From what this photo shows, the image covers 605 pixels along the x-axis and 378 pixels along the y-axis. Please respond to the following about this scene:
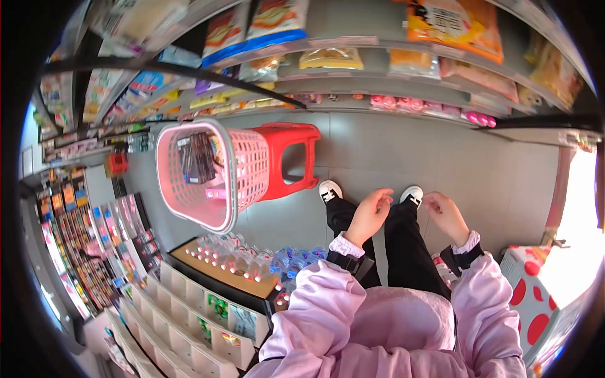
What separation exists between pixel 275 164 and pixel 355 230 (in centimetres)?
46.2

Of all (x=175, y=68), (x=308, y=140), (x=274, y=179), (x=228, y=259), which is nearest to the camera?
(x=175, y=68)

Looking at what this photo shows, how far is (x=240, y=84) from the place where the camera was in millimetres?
480

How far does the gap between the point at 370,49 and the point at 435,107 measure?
0.48 m

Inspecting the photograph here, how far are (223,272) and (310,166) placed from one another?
0.93 m

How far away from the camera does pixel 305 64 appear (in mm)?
430

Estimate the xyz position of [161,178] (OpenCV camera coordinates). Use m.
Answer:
(-0.556, -0.023, 0.545)

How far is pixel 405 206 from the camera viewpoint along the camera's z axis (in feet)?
2.87

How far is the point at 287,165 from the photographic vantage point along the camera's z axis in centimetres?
121.0

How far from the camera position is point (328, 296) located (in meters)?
0.28

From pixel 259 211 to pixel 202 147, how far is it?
0.88 meters

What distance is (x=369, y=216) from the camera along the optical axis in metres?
0.36

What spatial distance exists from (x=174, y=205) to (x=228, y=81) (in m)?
0.46

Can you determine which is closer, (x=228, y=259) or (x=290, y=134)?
(x=290, y=134)

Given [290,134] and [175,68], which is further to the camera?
[290,134]

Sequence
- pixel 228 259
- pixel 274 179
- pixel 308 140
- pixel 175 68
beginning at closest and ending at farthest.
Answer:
pixel 175 68 → pixel 274 179 → pixel 308 140 → pixel 228 259

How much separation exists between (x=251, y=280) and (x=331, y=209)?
67.3 centimetres

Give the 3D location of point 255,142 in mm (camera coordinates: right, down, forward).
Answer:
(-176, -128, 557)

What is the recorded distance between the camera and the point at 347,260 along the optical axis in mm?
332

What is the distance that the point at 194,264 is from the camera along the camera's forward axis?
119.0 cm

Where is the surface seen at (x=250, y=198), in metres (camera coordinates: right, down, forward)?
(-0.189, 0.041, 0.553)

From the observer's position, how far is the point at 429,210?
354mm

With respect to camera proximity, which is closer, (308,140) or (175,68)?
(175,68)
